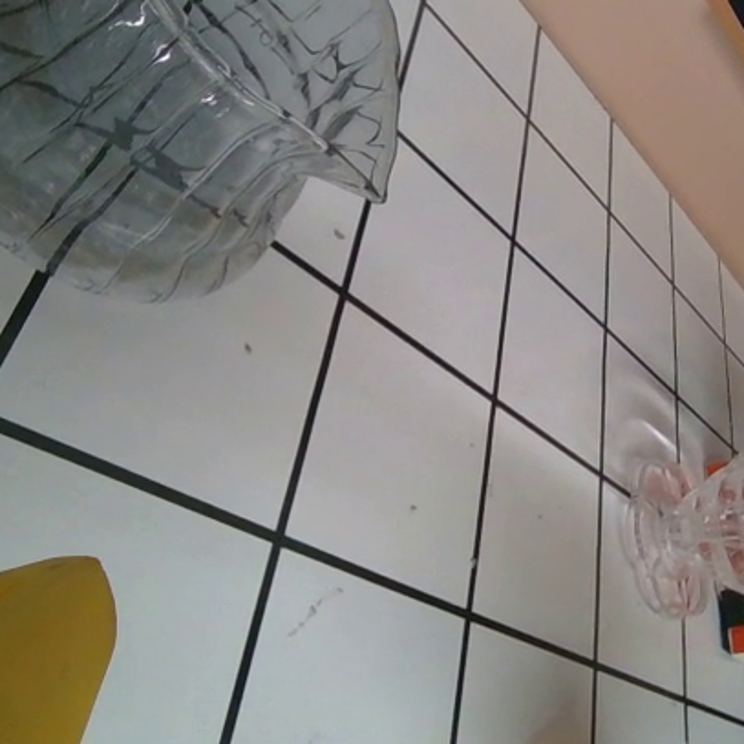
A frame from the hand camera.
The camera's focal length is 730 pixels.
Left/right offset of the pitcher with respect to the end effector (cm)?
left by 7.0 centimeters
Vertical misalignment, gripper frame, to the pitcher: how much and which way (cm)?
up by 5.4 centimeters
How far from the camera would you say the pitcher is (cm)?
15.4 centimeters
